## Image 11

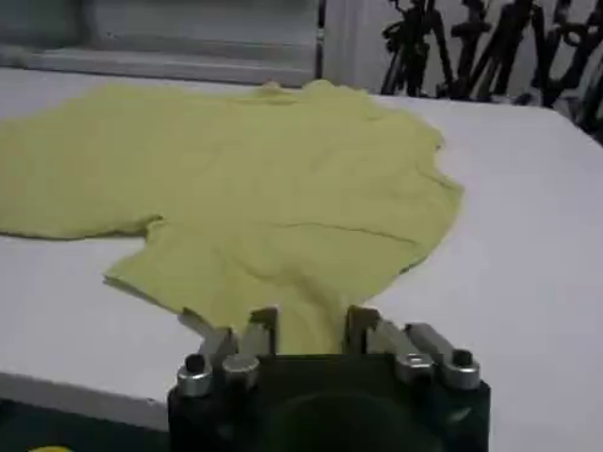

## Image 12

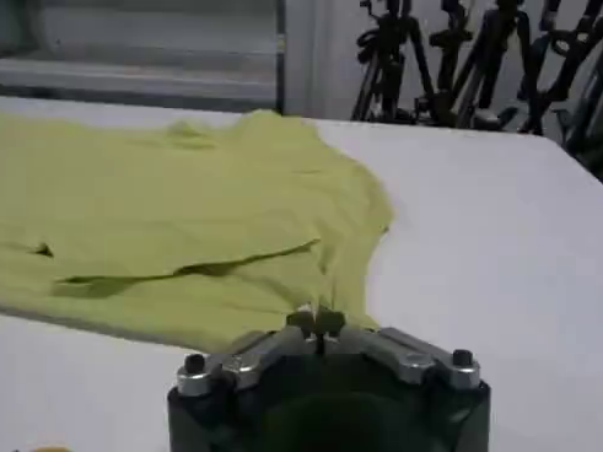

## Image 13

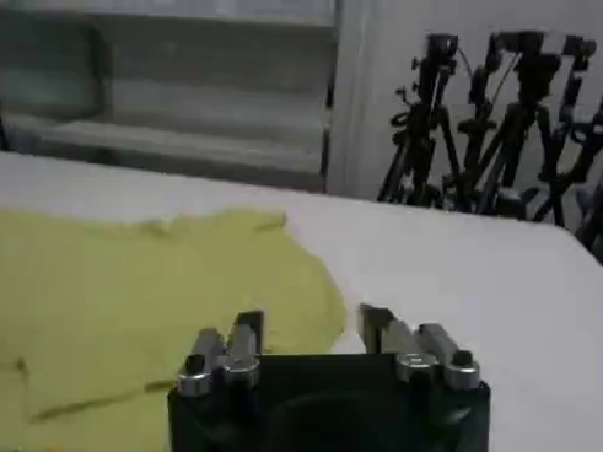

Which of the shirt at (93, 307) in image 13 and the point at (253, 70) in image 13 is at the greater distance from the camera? the point at (253, 70) in image 13
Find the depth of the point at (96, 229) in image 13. 49.5 centimetres
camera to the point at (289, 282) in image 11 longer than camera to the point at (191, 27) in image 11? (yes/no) no
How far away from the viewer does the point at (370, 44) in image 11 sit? 148.9 centimetres
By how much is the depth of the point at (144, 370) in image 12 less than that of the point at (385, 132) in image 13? 130.8 centimetres
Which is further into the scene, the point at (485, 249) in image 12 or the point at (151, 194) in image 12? the point at (151, 194) in image 12
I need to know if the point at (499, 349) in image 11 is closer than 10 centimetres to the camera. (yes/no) no
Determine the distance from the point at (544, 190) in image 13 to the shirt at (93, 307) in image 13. 131.8 centimetres
